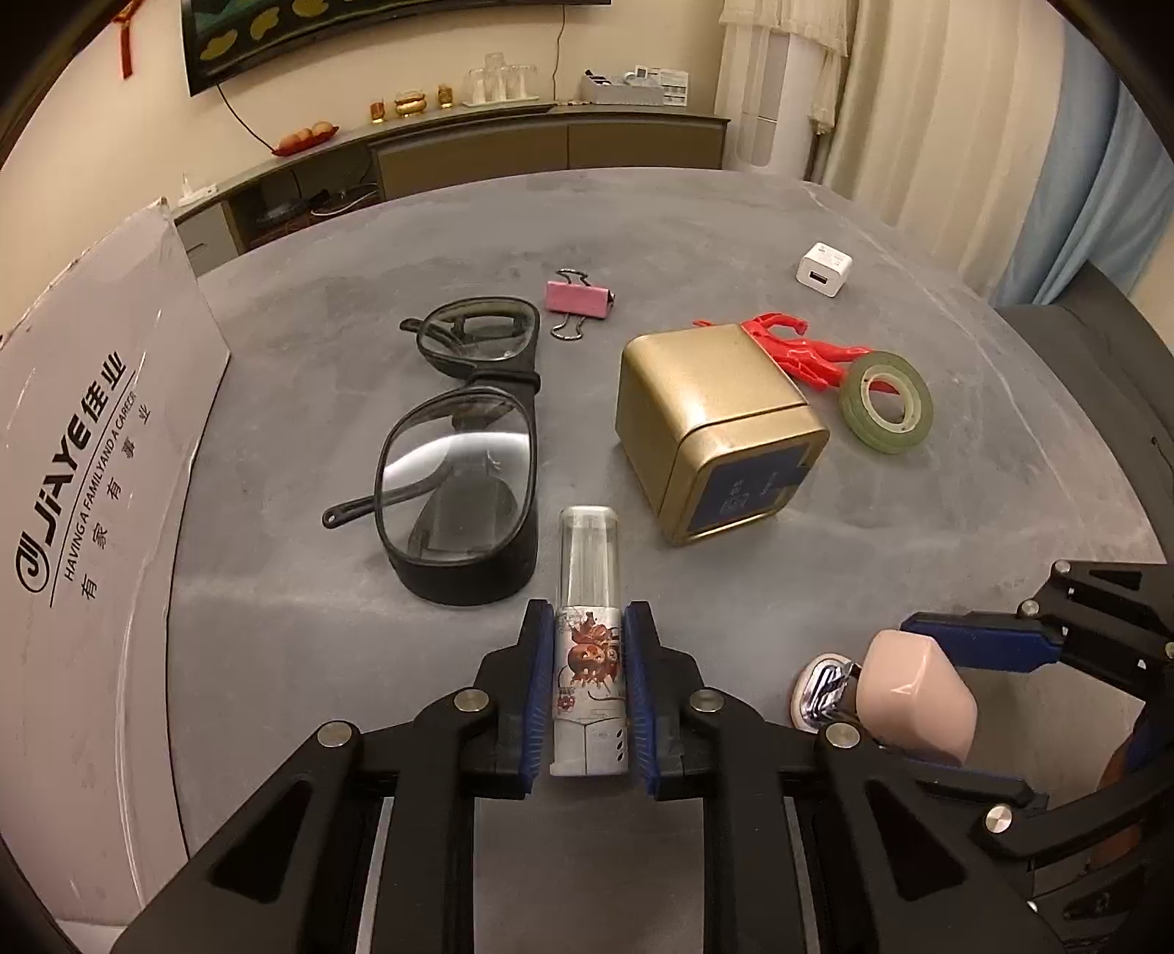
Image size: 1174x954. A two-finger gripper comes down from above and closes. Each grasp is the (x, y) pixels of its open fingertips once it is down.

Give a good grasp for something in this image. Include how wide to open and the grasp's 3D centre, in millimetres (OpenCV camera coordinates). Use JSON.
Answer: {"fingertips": [[588, 414], [807, 525]], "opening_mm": 81, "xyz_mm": [35, -10, 140]}

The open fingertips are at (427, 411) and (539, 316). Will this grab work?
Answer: Yes

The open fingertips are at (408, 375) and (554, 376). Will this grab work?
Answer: Yes

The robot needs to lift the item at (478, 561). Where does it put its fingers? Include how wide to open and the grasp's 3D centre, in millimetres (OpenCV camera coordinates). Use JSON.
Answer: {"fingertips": [[363, 476], [584, 464]], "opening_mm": 81, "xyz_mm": [-41, -9, 152]}

